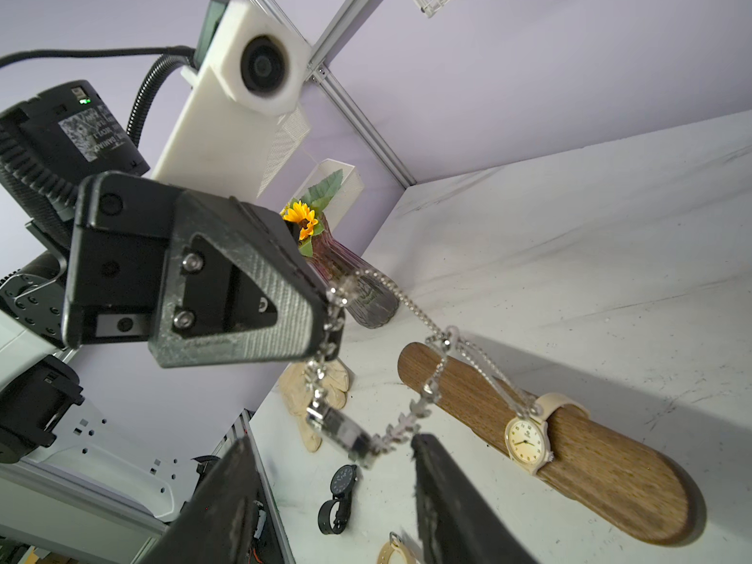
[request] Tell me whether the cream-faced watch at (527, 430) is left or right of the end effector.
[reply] right
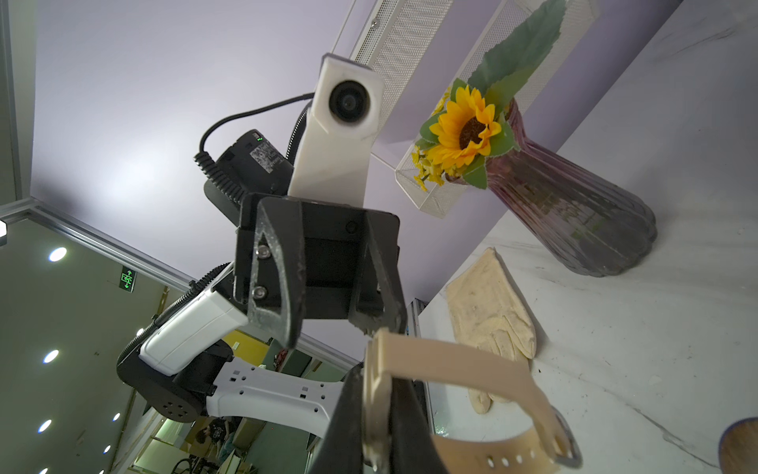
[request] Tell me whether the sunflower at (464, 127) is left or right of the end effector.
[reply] right
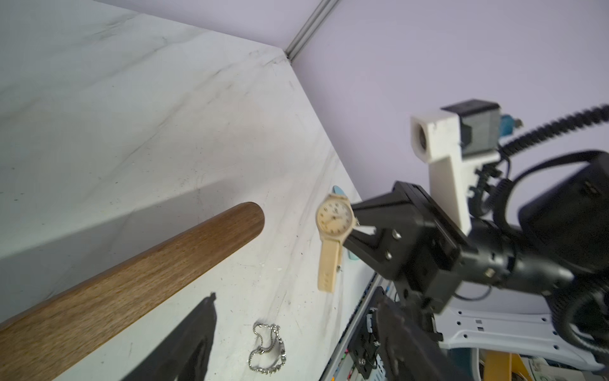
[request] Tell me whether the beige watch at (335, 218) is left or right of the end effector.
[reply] right
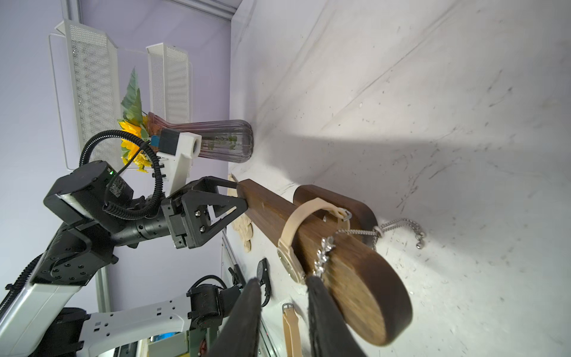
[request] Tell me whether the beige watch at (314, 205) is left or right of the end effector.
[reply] right
